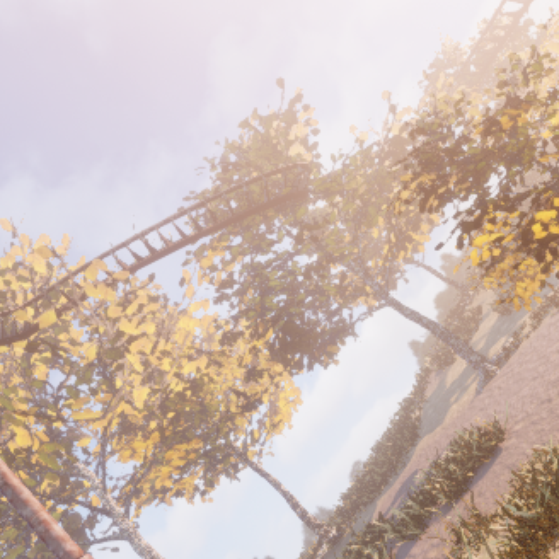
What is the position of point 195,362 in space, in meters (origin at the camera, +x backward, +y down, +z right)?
(-33.26, 5.25, -5.36)

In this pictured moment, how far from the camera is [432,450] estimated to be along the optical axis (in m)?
28.7

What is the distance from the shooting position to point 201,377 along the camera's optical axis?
33983 millimetres

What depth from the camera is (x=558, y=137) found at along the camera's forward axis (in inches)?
577

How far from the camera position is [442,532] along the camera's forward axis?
55.5ft

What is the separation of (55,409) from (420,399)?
84.0ft

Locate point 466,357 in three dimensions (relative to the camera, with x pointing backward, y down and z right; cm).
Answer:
(-2963, 429, 946)

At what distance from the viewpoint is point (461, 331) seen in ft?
134

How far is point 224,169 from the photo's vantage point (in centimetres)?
3077

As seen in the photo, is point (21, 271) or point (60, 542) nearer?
point (60, 542)

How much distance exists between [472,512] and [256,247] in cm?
1963

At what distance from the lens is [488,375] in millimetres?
28898

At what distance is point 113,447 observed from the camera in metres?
41.0

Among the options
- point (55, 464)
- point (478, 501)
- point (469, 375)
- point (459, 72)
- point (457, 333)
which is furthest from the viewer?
point (459, 72)

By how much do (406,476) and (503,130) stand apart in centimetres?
2249

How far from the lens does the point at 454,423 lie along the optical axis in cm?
2861

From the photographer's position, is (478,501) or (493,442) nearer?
(478,501)

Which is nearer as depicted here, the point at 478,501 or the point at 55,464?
the point at 478,501

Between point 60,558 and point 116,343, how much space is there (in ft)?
92.7

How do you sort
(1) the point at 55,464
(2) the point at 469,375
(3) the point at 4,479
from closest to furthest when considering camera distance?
(3) the point at 4,479 → (1) the point at 55,464 → (2) the point at 469,375

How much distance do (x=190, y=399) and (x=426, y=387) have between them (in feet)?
59.2

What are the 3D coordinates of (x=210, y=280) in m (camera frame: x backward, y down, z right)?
(-34.57, 0.25, -4.50)

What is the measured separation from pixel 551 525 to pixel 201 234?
20.5 m
